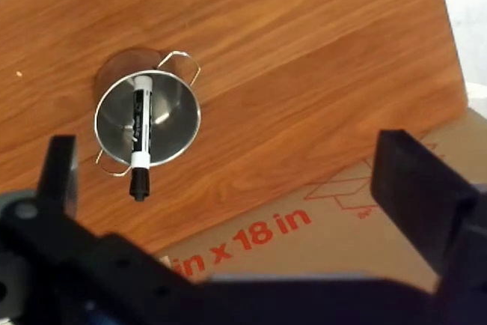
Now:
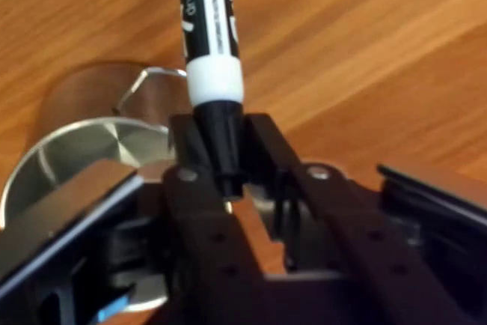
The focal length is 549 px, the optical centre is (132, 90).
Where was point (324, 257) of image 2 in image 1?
on the gripper
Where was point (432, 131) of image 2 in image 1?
[289, 100]
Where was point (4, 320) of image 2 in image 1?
on the gripper
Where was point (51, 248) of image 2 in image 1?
on the gripper
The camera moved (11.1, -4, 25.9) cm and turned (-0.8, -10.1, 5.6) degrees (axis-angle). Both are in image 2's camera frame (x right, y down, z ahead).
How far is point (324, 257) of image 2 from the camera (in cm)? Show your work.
In image 1: it moves with the camera, so can't triangulate
Depth ≈ 10.8 cm
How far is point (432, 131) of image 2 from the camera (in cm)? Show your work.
In image 1: (289, 100)
Lens distortion: small
Without the rotation = (289, 100) rotated by (0.8, 10.1, -5.6) degrees = (400, 71)
Shift in y = 71 - 131 = -60 px
Pixels from centre = 71 - 90 = -19 px
Depth = (focal length × move down - pixels from centre × move ahead) / shift = (549 × (-4) - (-19) × 25.9) / (-60) = (-2196 - (-492.1)) / (-60) = -1703.9 / (-60) = 28.4 cm
